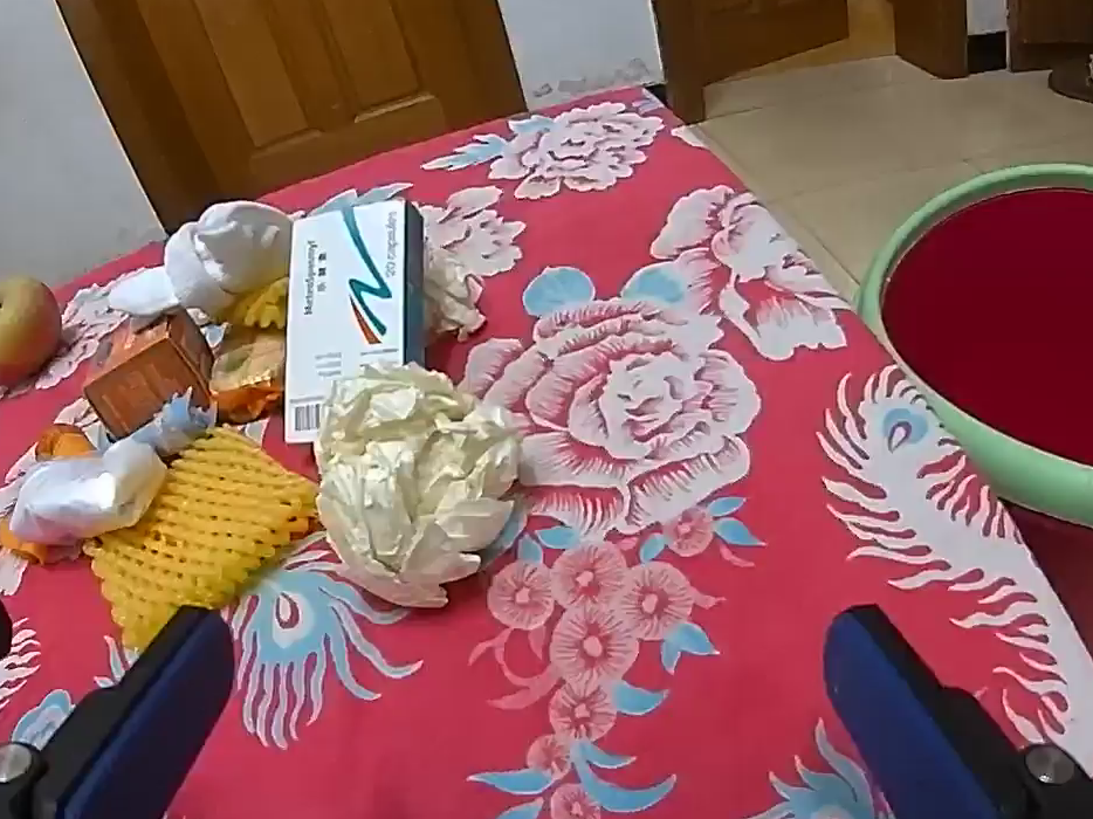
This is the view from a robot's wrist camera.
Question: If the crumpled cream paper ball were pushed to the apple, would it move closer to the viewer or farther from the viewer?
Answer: Farther.

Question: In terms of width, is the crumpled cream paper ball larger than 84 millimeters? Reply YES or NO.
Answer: NO.

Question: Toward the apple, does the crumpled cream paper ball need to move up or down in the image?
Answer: Up.

